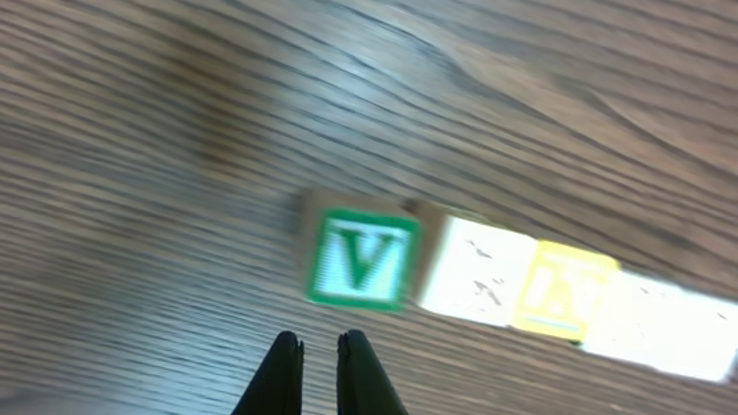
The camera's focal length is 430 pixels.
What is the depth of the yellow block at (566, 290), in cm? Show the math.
True size: about 2.9 cm
Edge pixels: (550, 334), (581, 251)
Apparent size = sqrt((581 - 550)^2 + (334 - 251)^2) = 89 px
Distance from the camera = focal length * true size / apparent size = 430 * 2.9 / 89 = 14.0 cm
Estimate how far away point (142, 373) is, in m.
0.155
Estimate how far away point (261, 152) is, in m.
0.144
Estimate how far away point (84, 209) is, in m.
0.140
